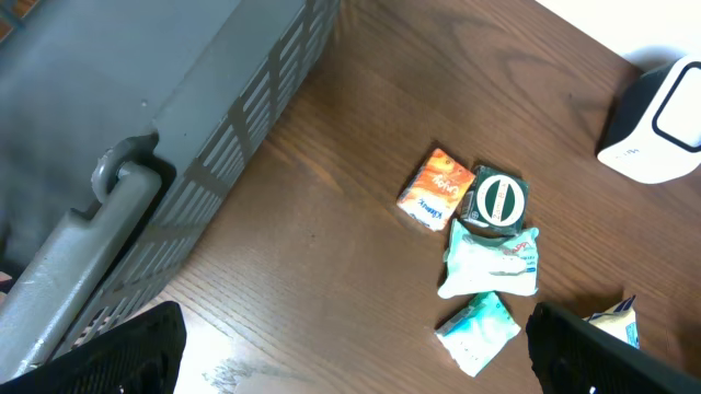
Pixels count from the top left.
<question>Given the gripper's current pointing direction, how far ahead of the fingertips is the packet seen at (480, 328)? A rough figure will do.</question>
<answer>That'd be 8 inches.</answer>
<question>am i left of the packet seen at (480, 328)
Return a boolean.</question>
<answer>true</answer>
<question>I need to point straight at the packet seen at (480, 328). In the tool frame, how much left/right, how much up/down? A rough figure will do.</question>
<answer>Move 5 inches right and 8 inches down.</answer>
